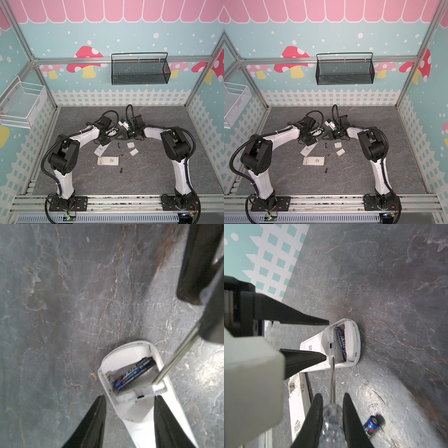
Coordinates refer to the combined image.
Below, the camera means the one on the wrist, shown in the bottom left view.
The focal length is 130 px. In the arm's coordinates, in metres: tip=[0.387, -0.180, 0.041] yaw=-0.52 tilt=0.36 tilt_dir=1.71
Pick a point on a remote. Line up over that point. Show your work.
Remote: at (139, 414)
Spot straight below the gripper: (130, 392)
Gap right in the picture ≈ 0.008 m
Gap up in the picture ≈ -0.015 m
Picture right, in the arm's axes = (cos(yaw), sin(yaw)) = (cos(-0.52), sin(-0.52)) = (0.868, -0.497)
Picture up, in the arm's axes = (-sin(yaw), cos(yaw)) = (0.497, 0.868)
Move = gap right * picture right + gap up * picture up = 0.008 * (0.868, -0.497) + (-0.015) * (0.497, 0.868) = (-0.001, -0.017) m
Target = tip + move = (0.387, -0.180) + (-0.001, -0.017) = (0.386, -0.197) m
Length of the move = sqrt((-0.001)^2 + (-0.017)^2) = 0.017 m
Lined up before the move (within 0.02 m)? 0.017 < 0.02, so yes
